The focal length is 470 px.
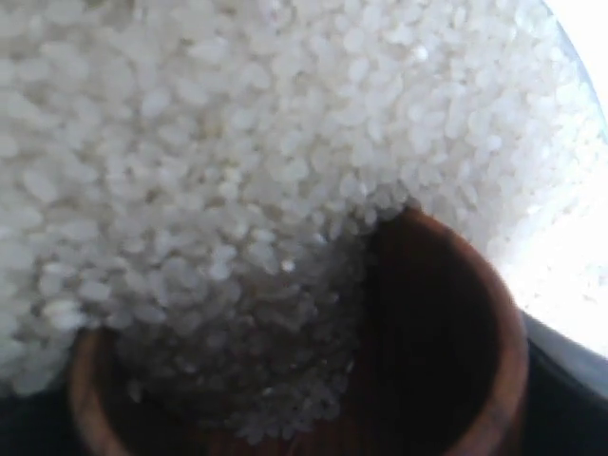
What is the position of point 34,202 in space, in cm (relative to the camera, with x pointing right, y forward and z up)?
(-4.2, 7.4, 0.1)

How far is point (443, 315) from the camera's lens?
0.10 m

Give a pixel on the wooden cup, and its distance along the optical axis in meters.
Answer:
(446,324), 0.096 meters

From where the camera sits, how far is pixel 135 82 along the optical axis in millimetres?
76

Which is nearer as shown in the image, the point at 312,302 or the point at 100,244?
the point at 100,244

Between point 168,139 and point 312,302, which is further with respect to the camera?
point 312,302

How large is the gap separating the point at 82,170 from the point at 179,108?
0.061 ft

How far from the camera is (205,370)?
0.09 m

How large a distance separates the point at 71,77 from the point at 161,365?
5.3 centimetres

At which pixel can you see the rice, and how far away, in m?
(238, 142), 0.085 m

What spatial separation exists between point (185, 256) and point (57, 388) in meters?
0.03

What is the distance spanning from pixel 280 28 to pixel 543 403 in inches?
3.03

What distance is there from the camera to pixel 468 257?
0.09m

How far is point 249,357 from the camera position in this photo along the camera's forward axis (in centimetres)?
9.8

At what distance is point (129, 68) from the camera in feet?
0.25

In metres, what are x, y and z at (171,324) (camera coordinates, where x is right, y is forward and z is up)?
(-0.024, 0.087, -0.021)

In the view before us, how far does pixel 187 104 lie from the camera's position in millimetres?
80

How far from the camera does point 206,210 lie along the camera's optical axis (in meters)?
0.08
